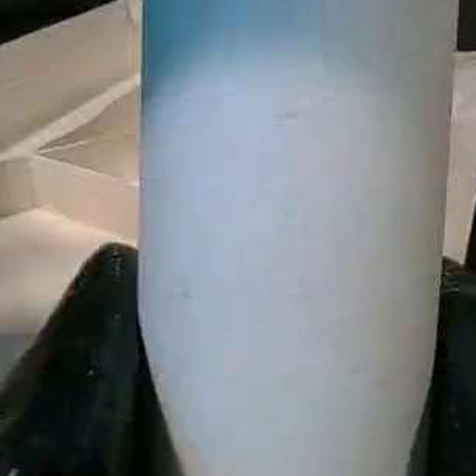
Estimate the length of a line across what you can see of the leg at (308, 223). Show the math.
Real size ~ 3.8 cm
Opposite edges: (141, 221), (442, 226)
Apparent size = sqrt((442 - 141)**2 + (226 - 221)**2) = 301 px
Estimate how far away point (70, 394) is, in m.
0.064
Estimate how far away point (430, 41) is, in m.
0.073
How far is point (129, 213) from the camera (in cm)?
30.5
